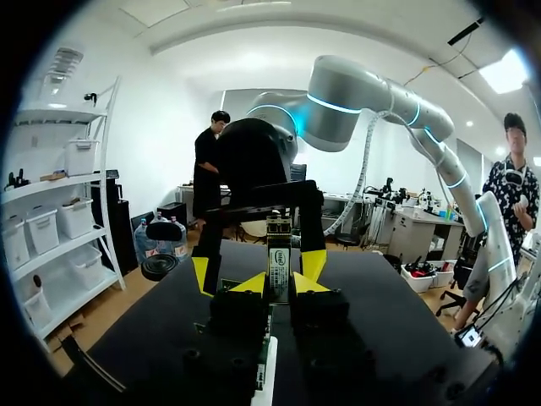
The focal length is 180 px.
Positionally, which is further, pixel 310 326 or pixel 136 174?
pixel 136 174

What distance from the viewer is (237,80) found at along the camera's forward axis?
94.51 inches

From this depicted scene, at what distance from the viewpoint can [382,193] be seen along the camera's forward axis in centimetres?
217.7

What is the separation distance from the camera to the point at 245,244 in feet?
2.180

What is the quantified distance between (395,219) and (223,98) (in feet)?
11.380

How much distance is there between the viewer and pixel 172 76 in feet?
5.656

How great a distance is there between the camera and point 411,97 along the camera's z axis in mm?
231

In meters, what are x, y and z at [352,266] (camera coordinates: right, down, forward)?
(0.242, 0.195, 0.522)

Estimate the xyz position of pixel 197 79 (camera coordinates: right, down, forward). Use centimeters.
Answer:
(-135.6, -213.1, 216.8)

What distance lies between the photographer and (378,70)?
5.096 ft

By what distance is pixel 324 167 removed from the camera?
2815mm

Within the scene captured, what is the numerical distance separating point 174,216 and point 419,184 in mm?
4009

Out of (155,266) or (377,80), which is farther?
(155,266)

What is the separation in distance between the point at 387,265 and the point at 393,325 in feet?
1.004

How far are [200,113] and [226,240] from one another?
301.2cm

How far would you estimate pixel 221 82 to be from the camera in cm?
241.7
